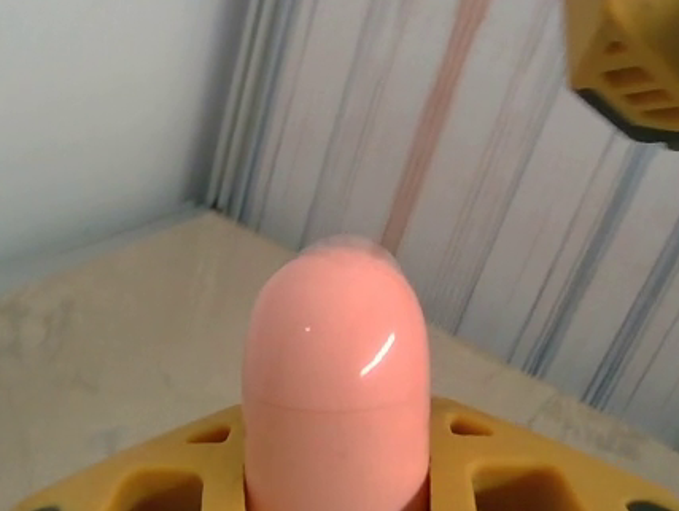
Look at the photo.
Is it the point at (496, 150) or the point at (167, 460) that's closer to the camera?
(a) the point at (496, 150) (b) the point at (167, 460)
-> (b) the point at (167, 460)
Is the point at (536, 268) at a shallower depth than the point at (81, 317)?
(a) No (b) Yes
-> (a) No
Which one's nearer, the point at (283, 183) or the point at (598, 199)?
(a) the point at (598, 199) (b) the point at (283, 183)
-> (a) the point at (598, 199)
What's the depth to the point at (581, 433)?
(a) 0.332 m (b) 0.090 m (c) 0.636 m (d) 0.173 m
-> (c) 0.636 m
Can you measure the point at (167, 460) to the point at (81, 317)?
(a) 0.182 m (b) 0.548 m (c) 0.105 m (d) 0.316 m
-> (b) 0.548 m
